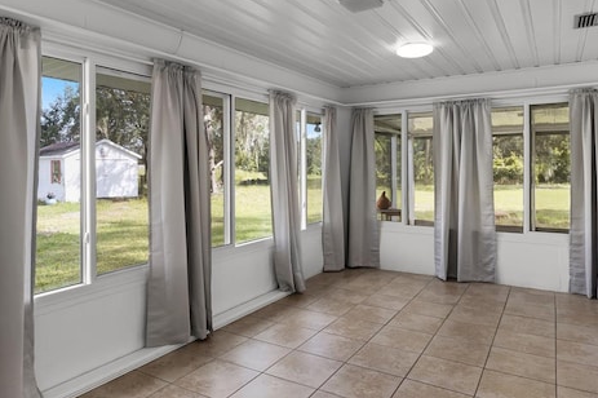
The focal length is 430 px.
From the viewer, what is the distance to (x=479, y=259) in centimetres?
529

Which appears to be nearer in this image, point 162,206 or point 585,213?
point 162,206

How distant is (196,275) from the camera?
11.4 feet

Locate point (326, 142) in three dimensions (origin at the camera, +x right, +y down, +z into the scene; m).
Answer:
(0.35, -0.74, 5.61)

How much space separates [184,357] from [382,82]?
13.7ft

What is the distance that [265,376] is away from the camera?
9.83 ft

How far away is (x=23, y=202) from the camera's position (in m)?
2.36

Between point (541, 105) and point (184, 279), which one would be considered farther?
point (541, 105)

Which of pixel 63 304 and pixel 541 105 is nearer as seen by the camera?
pixel 63 304

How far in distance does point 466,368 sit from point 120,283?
8.35 feet

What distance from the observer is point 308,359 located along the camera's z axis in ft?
10.7

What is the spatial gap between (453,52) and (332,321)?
9.37 ft

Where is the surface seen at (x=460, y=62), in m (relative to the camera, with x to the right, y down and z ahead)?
(1.75, -1.49, 4.65)

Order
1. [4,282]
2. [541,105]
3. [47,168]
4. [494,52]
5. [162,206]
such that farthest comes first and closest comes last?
[541,105] → [494,52] → [162,206] → [47,168] → [4,282]

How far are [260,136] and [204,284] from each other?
5.96 feet

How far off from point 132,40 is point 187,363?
2.37 meters

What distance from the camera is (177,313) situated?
3.38 m

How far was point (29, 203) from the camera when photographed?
2.47 m

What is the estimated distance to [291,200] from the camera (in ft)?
15.6

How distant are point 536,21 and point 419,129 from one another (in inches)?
96.6

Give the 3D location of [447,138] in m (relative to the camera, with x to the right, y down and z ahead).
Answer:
(1.82, -0.75, 5.30)

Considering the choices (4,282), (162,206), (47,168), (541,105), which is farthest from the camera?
(541,105)

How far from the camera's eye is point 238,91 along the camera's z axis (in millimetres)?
4247
